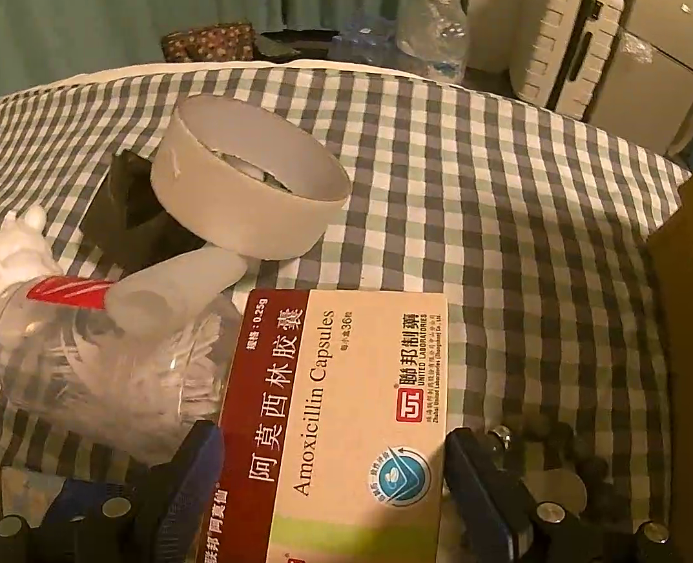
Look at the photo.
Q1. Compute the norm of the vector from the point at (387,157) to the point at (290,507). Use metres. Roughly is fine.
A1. 0.18 meters

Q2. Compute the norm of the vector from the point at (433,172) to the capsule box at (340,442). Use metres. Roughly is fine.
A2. 0.16 meters

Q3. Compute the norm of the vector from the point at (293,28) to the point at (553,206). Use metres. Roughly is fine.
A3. 1.87 meters

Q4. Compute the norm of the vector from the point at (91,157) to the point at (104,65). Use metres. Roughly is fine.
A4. 0.98 meters

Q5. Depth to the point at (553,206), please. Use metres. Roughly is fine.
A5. 0.20 meters

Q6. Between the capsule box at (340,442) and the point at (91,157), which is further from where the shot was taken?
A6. the point at (91,157)

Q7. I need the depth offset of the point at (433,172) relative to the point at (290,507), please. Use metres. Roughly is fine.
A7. 0.11 meters

